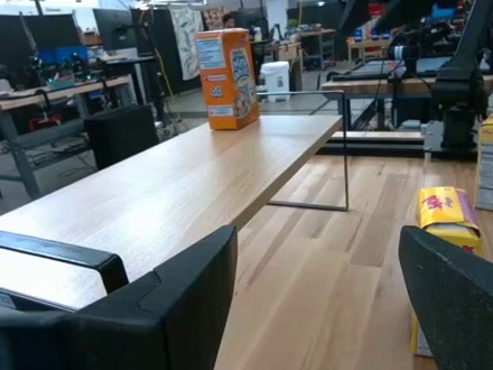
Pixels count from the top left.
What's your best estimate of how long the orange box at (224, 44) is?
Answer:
11.8 centimeters end to end.
